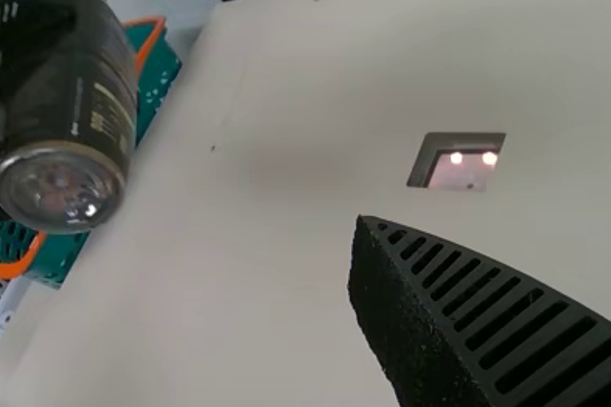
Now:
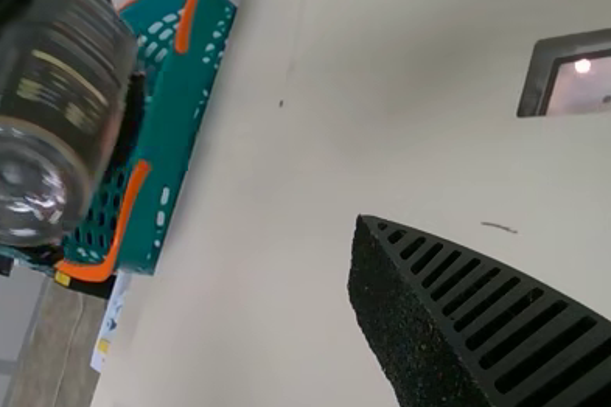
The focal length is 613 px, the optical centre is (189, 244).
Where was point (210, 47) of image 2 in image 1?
[155, 91]
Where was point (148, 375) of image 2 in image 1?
[43, 373]
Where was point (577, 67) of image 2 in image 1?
[452, 158]
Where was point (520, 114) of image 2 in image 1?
[408, 184]
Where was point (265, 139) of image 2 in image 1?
[193, 175]
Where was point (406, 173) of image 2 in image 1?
[313, 218]
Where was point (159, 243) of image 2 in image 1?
[75, 253]
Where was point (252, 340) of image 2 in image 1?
[156, 346]
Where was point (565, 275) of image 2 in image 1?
hidden
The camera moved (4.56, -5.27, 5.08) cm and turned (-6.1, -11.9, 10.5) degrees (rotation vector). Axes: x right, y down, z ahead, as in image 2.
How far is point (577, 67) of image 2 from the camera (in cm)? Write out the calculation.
Same point in image 1: (452, 158)
Lens distortion: too large to triangulate
Estimated depth ≈ 35.0 cm
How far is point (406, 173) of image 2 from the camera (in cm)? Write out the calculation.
Same point in image 1: (313, 218)
Lens distortion: small
Corrected for the turn = (313, 218) rotated by (6.1, 11.9, -10.5) degrees = (442, 112)
Shift in y = 112 - 173 = -61 px
Pixels from centre = 112 - 244 = -132 px
Depth = (focal length · move down - pixels from centre · move ahead) / shift = (613 · (-5.27) - (-132) · 5.08) / (-61) = (-3230.51 - (-670.56)) / (-61) = -2559.95 / (-61) = 42.0 cm
